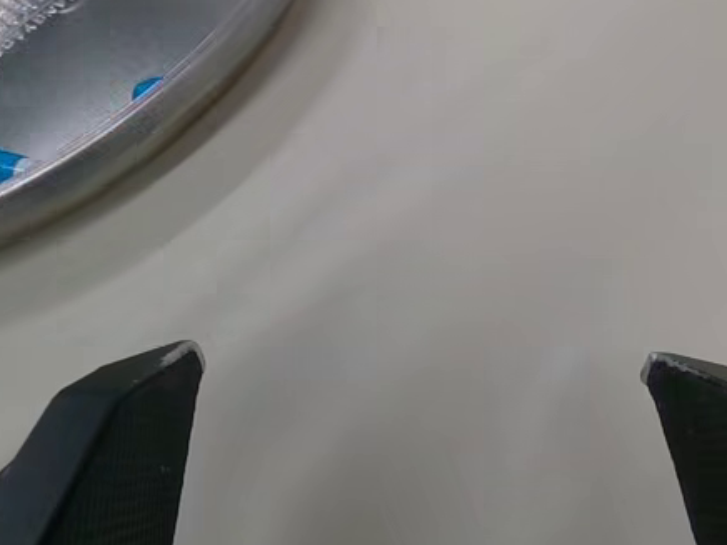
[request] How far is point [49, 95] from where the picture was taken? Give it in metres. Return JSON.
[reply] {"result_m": 0.160}
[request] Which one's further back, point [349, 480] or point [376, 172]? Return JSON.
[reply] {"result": "point [376, 172]"}
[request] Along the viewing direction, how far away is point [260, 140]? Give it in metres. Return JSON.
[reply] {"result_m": 0.155}
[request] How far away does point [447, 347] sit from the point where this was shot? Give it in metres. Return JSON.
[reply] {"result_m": 0.135}
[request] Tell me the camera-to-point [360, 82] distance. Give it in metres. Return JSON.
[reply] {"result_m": 0.162}
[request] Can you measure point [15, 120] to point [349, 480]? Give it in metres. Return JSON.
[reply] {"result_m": 0.116}
